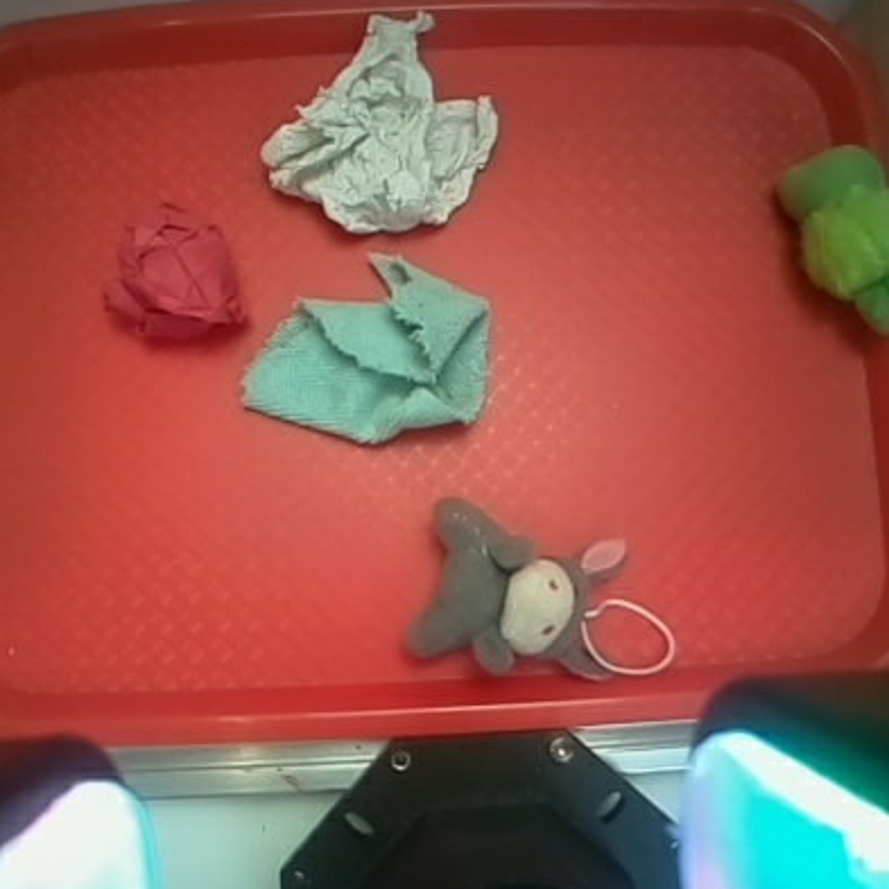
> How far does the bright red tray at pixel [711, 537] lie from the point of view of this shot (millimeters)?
roughly 279 mm
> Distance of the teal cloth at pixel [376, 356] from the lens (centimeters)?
roughly 26.0 cm
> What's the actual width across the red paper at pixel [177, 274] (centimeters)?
roughly 4.6 cm
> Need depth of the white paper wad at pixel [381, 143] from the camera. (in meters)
roughly 0.266 m
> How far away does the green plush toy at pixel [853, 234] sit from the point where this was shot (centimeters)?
roughly 26.3 cm
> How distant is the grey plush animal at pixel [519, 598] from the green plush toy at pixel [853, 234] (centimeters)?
roughly 18.2 cm
